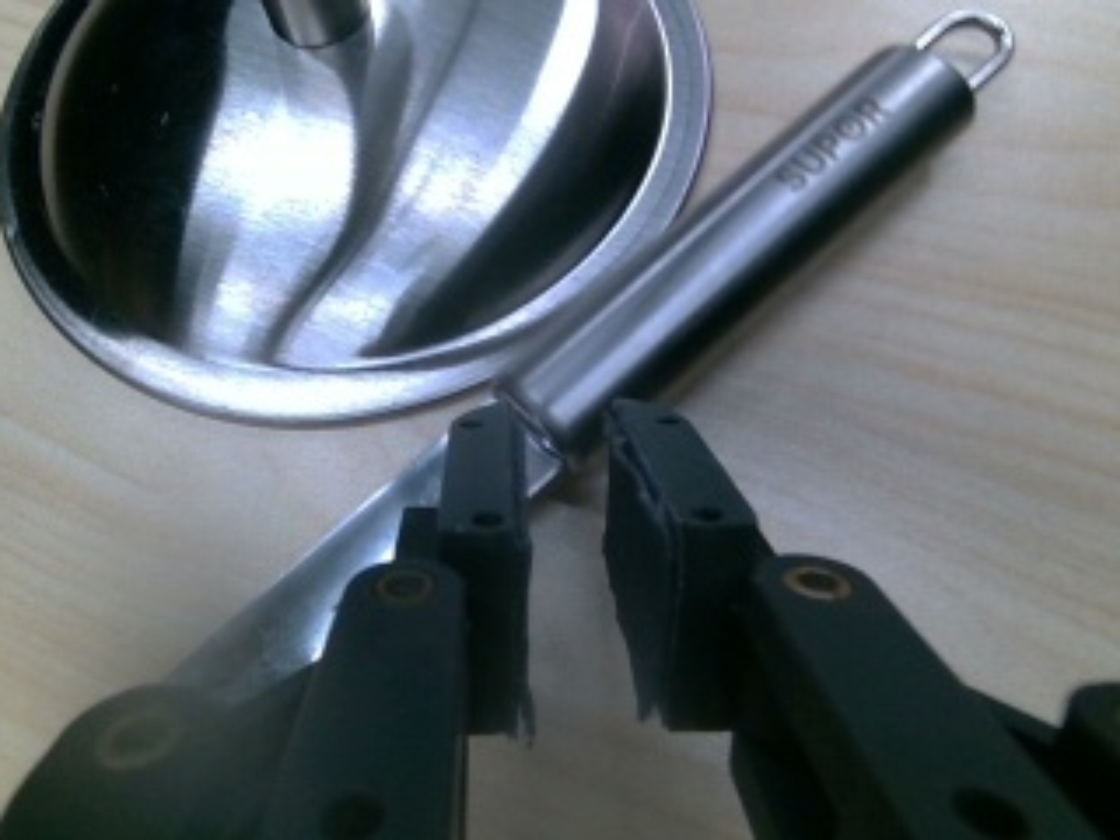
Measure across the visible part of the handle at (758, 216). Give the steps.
Physical span ≈ 1.9 cm
Endpoints: (729, 182), (800, 264)
Apparent span = √((800 - 729)² + (264 - 182)²) = 108 px
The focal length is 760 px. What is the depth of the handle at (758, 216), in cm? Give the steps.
Depth = focal length × physical span / apparent span = 760 × 1.9 / 108 = 13.4 cm
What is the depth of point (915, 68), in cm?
13.3
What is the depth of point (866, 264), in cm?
13.6
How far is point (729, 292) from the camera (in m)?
0.125
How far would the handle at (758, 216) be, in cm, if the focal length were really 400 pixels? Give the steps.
Depth = focal length × physical span / apparent span = 400 × 1.9 / 108 = 7.0 cm
